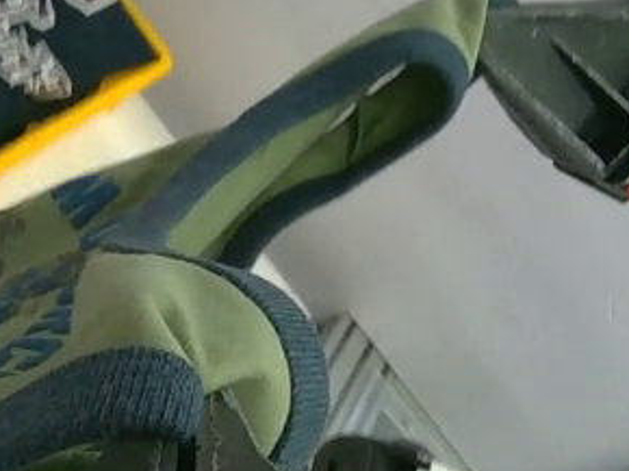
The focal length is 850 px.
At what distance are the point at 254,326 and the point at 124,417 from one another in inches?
1.50

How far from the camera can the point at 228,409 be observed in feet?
0.414

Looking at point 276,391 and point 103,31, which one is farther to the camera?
point 103,31

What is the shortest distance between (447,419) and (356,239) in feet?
0.758

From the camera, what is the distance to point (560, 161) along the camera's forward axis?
1.190ft

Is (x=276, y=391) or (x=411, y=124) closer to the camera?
(x=276, y=391)

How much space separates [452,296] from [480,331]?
4.7 cm

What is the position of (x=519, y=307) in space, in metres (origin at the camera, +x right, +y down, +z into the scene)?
(0.194, 0.070, 0.852)

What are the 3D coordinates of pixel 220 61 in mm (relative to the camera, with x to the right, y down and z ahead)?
(-92, -167, 825)

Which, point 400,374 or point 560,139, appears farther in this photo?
point 400,374

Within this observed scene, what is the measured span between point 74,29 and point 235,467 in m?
0.642

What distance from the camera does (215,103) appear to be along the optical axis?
2.768 ft

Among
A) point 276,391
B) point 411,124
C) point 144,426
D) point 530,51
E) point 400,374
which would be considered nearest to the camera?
point 144,426

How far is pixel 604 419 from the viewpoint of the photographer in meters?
0.882

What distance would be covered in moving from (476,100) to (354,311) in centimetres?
26.3

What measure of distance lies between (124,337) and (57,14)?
60.5 centimetres

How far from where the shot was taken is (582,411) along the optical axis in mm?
884

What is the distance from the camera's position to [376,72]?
277 millimetres

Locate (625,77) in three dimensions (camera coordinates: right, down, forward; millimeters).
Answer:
(116, -59, 345)

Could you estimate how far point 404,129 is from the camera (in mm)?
295

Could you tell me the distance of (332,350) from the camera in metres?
0.859

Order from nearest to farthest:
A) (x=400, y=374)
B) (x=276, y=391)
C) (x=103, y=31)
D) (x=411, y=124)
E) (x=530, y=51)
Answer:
(x=276, y=391), (x=411, y=124), (x=530, y=51), (x=103, y=31), (x=400, y=374)

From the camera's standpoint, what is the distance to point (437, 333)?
0.894m
